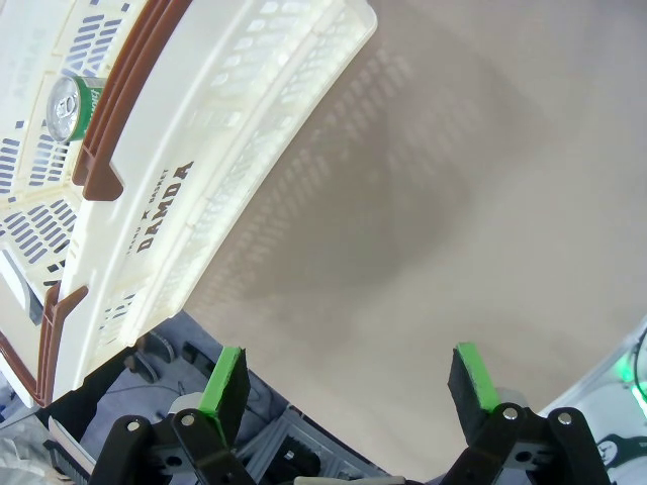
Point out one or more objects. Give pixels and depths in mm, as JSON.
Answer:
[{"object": "shopping basket", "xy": [234, 172], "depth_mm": 264}]

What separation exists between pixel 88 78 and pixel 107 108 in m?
0.162

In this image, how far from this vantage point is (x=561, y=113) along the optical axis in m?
0.231

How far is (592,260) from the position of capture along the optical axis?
25.3 cm

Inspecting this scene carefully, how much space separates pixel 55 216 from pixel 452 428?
0.521 metres

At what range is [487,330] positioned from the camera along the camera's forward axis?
301mm

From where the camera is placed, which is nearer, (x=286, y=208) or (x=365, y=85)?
(x=365, y=85)

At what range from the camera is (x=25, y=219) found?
32.9 centimetres

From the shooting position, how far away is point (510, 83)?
0.238 meters

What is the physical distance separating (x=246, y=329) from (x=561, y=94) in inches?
14.71

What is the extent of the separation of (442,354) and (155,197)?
0.275m

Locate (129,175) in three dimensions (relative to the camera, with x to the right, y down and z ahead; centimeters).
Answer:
(-8.7, -3.4, 14.9)

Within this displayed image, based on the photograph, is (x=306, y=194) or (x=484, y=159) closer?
(x=484, y=159)

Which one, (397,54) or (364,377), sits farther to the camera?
(364,377)

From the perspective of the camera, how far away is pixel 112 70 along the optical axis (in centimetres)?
10.8

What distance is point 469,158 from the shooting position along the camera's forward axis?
0.266m

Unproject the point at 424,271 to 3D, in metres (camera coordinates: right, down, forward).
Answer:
(0.087, 0.019, 0.304)

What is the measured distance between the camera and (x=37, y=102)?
0.912 feet
